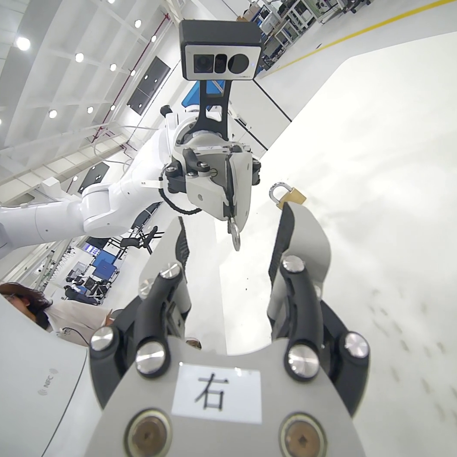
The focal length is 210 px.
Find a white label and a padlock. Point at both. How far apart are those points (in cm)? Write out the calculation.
White label: at (207, 392), depth ≈ 5.2 cm
Padlock: at (294, 195), depth ≈ 36.4 cm
Gap across the image ≈ 16.6 cm
Depth gap = 36.4 - 5.2 = 31.2 cm
Total distance = √(gap across the image² + depth gap²) = √(16.6² + 31.2²) = 35.3 cm
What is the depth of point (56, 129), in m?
4.908
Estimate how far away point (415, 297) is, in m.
0.163
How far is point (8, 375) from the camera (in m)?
0.261
